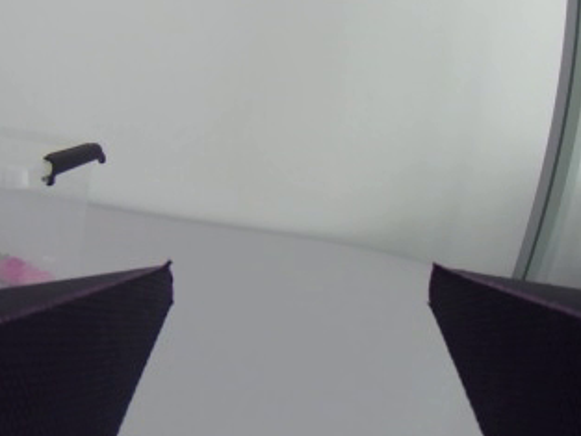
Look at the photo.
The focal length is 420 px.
Prompt: Depth-wise, which is further back, point (x=561, y=160) or point (x=552, y=294)?
Response: point (x=561, y=160)

Prompt: Please report the distance between the lens and point (x=199, y=392).
Response: 0.347 m

Prompt: Is point (x=503, y=394) at less than 0.03 m from the camera? Reply YES or NO.
Response: NO

Prompt: how far away is point (x=301, y=292) from point (x=49, y=51)
Response: 0.642 m

Prompt: Checking: how far is point (x=303, y=125) from my camera right now?
Response: 0.777 m

